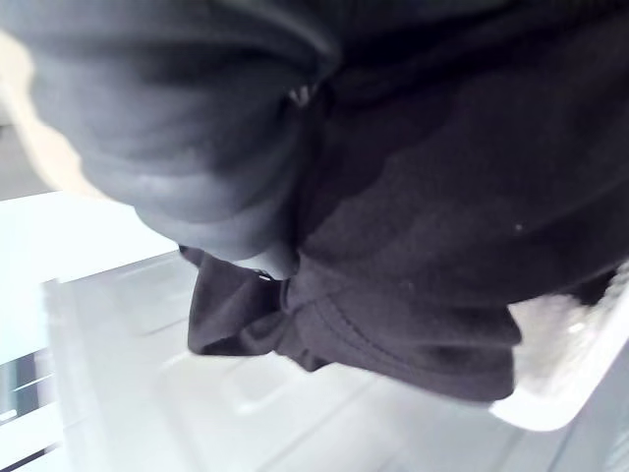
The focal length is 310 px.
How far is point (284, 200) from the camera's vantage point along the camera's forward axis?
87mm

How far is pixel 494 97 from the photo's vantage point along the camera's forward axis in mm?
88

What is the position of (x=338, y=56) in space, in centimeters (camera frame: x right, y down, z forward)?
(0.8, -3.9, 6.2)

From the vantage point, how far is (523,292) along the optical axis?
0.317 feet

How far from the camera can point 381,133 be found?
8.6 centimetres

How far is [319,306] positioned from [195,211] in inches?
1.96

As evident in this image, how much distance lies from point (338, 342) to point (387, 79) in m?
0.082

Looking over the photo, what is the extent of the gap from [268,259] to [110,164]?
0.046 m

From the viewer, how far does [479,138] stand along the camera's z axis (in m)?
0.091

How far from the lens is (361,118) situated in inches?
3.48

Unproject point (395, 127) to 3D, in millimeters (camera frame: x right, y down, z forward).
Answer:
(26, -34, 85)

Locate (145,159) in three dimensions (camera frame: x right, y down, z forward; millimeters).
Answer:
(-33, -20, 68)

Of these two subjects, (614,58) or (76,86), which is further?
(614,58)

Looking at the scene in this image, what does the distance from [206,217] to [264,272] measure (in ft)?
0.114

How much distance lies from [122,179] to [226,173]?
2.7cm

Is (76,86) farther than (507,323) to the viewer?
No

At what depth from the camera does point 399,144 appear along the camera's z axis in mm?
85

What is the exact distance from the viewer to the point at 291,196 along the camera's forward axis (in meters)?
0.089

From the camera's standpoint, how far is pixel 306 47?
0.060 meters

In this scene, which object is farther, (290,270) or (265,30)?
(290,270)
